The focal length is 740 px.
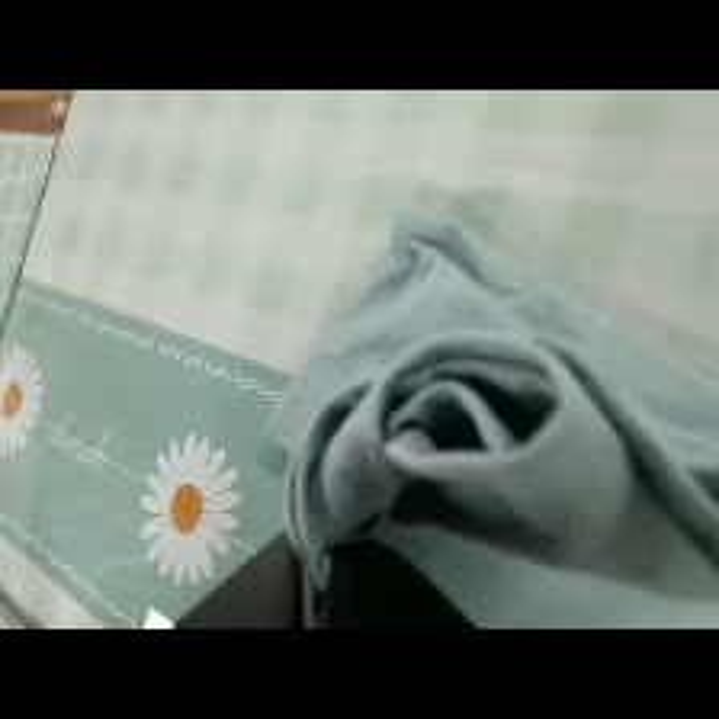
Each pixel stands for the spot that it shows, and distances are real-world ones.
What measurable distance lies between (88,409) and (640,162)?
519mm

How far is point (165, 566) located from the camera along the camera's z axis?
0.61 meters

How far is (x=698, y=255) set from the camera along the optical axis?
1.252 feet

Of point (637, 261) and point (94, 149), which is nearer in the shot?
point (637, 261)

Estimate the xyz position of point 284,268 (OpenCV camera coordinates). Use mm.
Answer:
(-22, -102, 571)

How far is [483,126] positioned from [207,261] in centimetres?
25.9

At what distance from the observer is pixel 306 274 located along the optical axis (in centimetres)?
55.5

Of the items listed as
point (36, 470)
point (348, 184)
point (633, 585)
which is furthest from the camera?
point (36, 470)

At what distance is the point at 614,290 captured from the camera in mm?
405

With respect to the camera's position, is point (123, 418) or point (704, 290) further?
point (123, 418)

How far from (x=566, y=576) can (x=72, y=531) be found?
477 millimetres

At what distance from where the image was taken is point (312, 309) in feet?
1.79

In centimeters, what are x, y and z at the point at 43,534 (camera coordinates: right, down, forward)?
(-26.5, 13.3, 72.7)

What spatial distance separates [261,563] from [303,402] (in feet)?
1.21

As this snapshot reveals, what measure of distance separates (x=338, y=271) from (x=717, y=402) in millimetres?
267

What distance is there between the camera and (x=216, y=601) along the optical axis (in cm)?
14.2

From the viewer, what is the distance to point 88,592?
66.9cm

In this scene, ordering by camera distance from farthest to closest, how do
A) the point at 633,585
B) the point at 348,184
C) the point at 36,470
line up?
the point at 36,470, the point at 348,184, the point at 633,585

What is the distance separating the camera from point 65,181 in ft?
2.60

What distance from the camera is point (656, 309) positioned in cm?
39.0

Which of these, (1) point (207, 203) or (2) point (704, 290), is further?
(1) point (207, 203)

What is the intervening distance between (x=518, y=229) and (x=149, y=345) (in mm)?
353

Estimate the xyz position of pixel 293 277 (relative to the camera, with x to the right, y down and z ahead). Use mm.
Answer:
(-14, -93, 563)
